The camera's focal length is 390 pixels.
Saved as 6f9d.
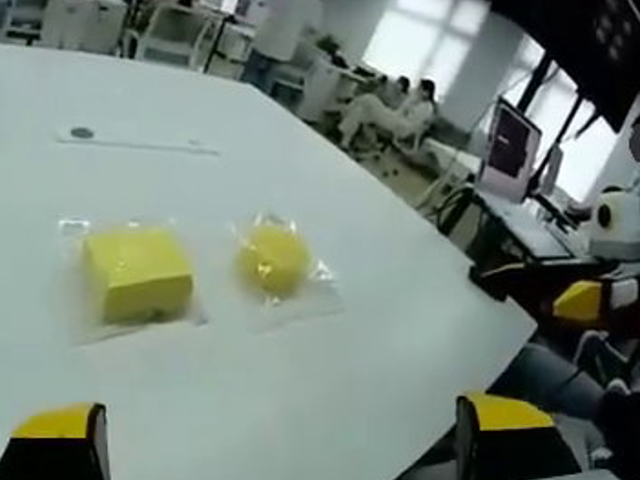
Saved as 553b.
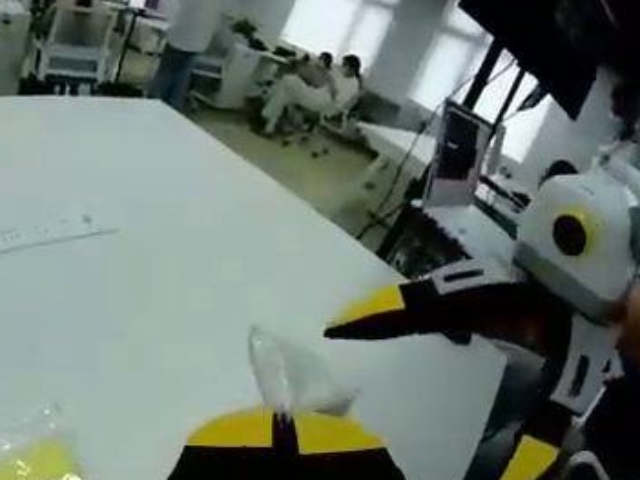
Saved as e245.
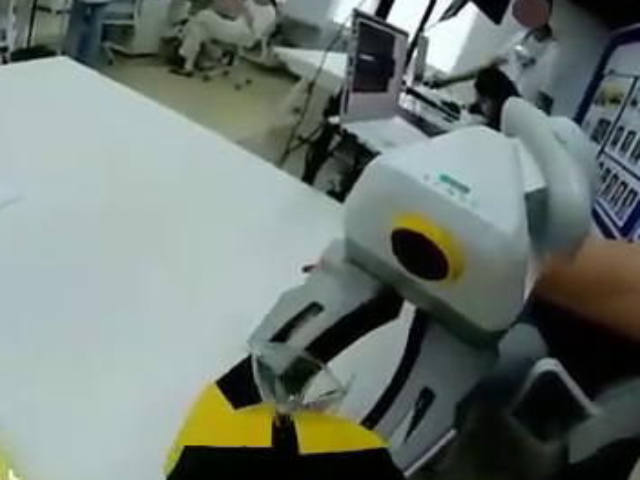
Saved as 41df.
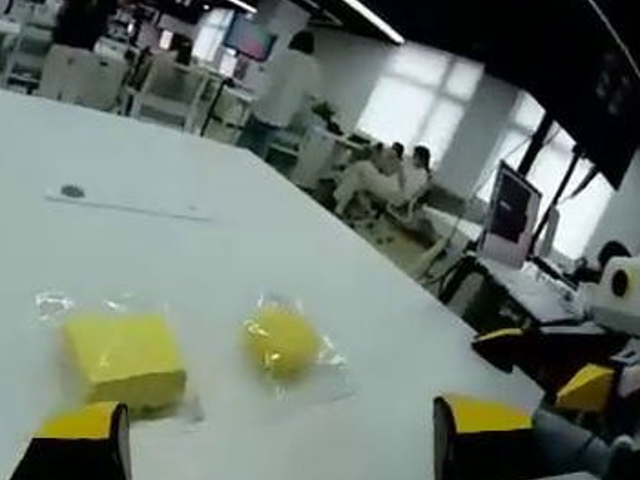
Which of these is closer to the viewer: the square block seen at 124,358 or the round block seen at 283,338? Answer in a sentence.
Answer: Out of the square block seen at 124,358 and the round block seen at 283,338, closest to the camera is the square block.
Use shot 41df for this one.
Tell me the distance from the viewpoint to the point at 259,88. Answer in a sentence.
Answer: Looking through the camera, the point at 259,88 is about 340 cm away.
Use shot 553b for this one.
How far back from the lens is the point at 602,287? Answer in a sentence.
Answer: Looking through the camera, the point at 602,287 is about 16 cm away.
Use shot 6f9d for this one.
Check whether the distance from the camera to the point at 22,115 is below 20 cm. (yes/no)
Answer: no
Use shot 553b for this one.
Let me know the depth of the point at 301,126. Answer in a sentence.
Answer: The camera sees the point at 301,126 at a depth of 402 cm.
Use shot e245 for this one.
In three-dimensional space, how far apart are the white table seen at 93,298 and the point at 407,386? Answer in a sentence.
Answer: Going straight from the white table seen at 93,298 to the point at 407,386 covers 34 cm.
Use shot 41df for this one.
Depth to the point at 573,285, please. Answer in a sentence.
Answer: The camera sees the point at 573,285 at a depth of 143 cm.
